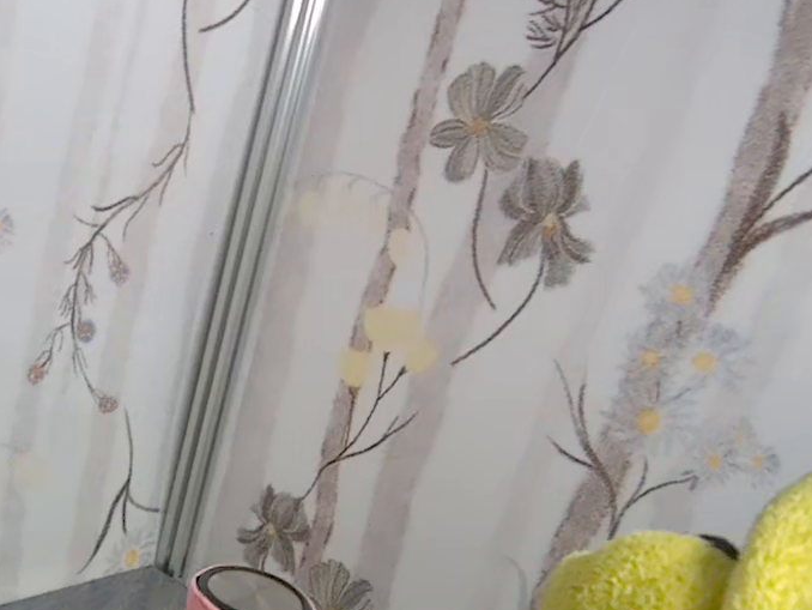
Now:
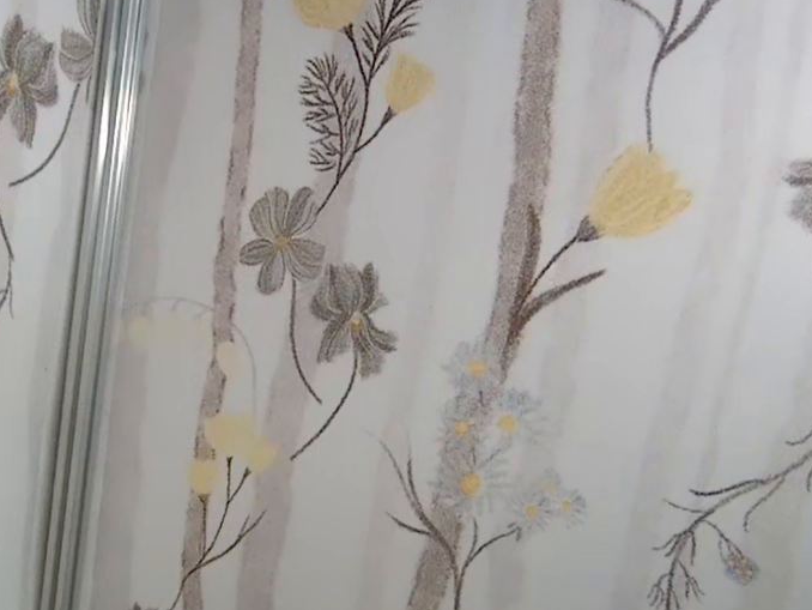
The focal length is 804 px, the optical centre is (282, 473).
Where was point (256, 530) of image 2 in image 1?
[404, 432]
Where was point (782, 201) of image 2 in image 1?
out of view
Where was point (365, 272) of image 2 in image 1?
[569, 170]
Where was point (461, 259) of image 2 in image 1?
[687, 167]
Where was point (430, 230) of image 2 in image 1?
[656, 130]
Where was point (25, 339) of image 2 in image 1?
[195, 199]
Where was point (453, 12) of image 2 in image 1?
out of view
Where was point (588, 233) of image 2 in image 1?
out of view
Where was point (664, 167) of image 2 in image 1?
out of view
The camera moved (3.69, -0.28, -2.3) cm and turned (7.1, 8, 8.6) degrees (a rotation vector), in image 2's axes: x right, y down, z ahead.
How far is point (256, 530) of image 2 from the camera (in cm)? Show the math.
In image 1: (404, 432)
Lens distortion: small
Without the rotation = (404, 432) rotated by (-7.1, -8, -8.6) degrees = (291, 522)
Shift in x = 291 − 256 = 35 px
Pixels from centre = 291 − 282 = 9 px
Depth = (focal length × move right − pixels from centre × move ahead) ÷ shift = (804 × 3.69 − 9 × (-2.3)) ÷ 35 = (2966.76 − (-20.7)) ÷ 35 = 2987.46 ÷ 35 = 85.4 cm
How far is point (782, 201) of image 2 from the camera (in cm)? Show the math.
In image 1: out of view, so can't triangulate
Depth by eye ≈ 66.0 cm
